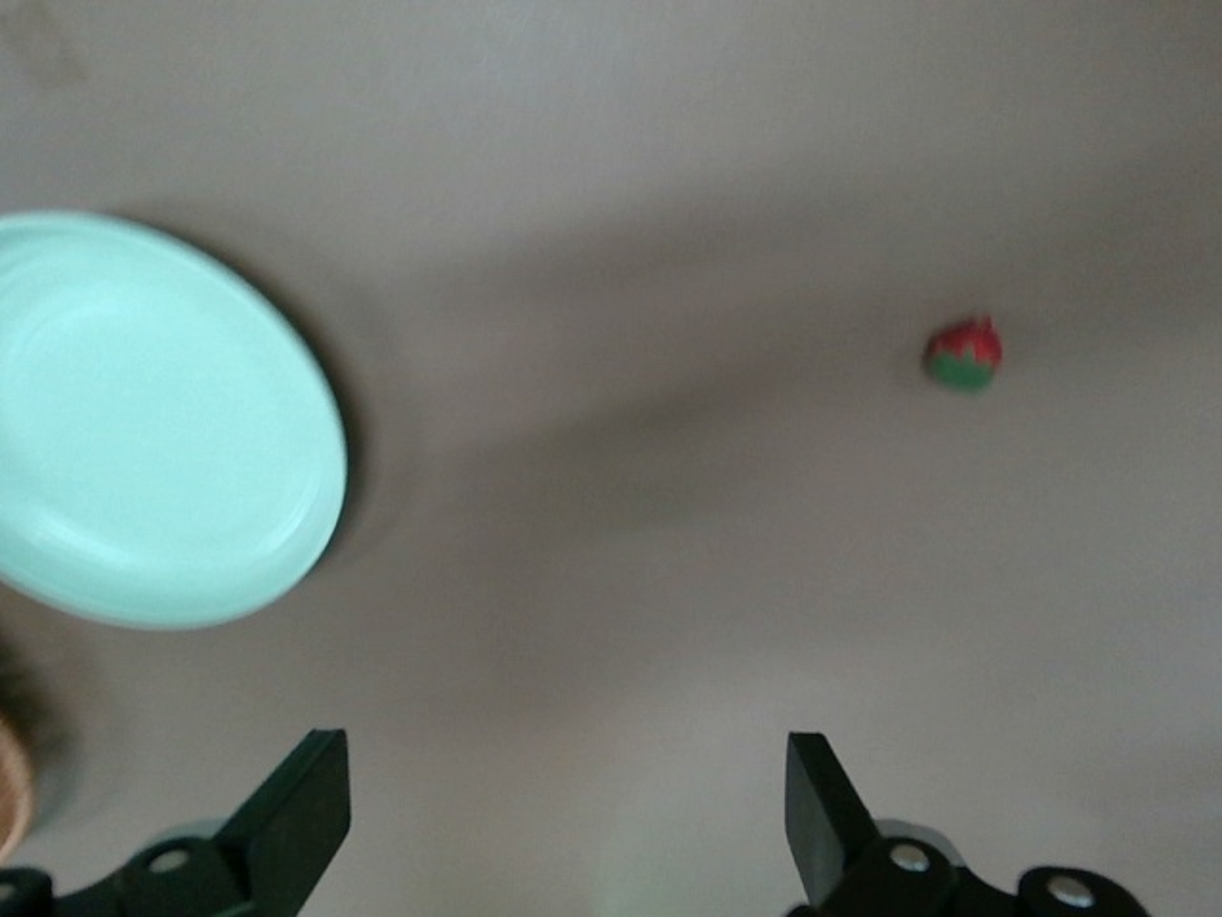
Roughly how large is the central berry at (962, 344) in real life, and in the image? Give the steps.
Real size ≈ 3.4 cm
Edges: (962, 319), (962, 390)
Size in the image = 390 - 319 = 71 px
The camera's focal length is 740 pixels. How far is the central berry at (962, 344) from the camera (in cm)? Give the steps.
Distance = focal length · real size / size in the image = 740 · 3.4 / 71 = 35.4 cm
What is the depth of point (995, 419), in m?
0.375
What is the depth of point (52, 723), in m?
0.429
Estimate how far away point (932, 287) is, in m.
0.345
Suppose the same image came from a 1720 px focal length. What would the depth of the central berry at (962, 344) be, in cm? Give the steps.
Distance = focal length · real size / size in the image = 1720 · 3.4 / 71 = 82.4 cm
